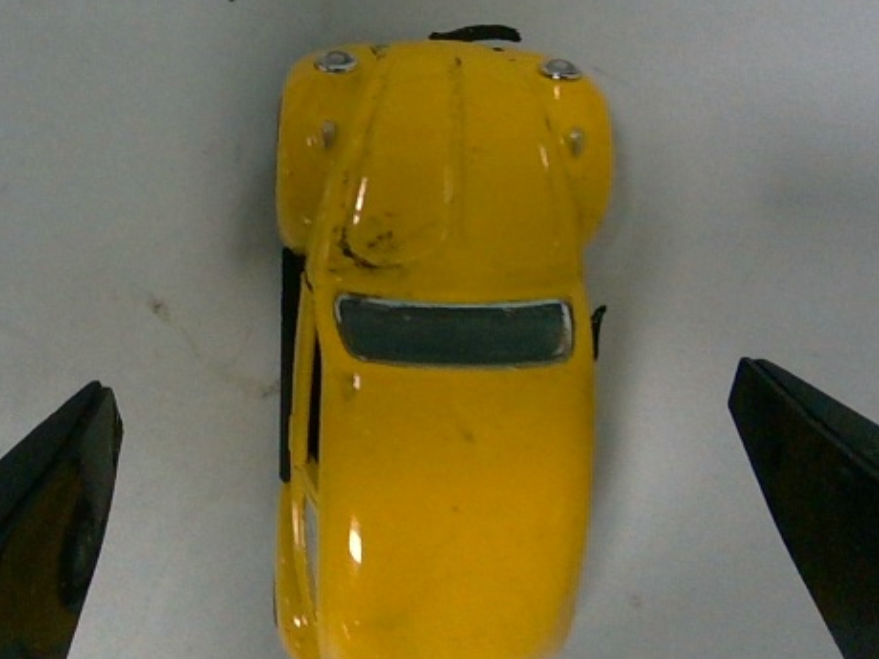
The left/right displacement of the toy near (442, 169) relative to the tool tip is 0.6 cm to the right.
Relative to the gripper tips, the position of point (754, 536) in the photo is lower.
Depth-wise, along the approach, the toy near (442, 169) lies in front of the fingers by 0.9 cm.
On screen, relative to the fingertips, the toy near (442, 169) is higher.
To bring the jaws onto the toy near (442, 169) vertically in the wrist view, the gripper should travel 2.8 cm up.
